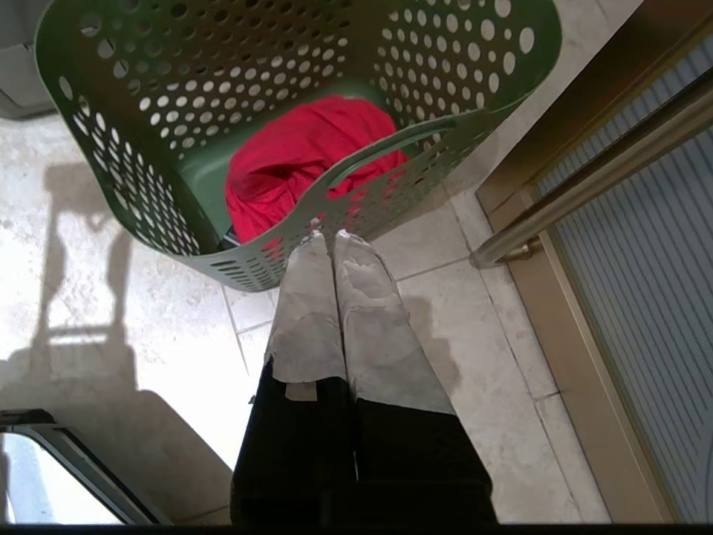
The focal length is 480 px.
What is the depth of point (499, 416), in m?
0.629
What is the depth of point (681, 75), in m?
0.340
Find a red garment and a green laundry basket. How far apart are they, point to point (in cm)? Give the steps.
Red garment: pixel (330, 127), depth ≈ 61.0 cm
Green laundry basket: pixel (171, 75), depth ≈ 52.8 cm
Offset across the image ≈ 18.4 cm
Depth offset = 61.0 - 52.8 = 8.2 cm
Straight-line distance = sqrt(offset across the image^2 + depth offset^2) = sqrt(18.4^2 + 8.2^2) = 20.1 cm
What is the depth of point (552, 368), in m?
0.634
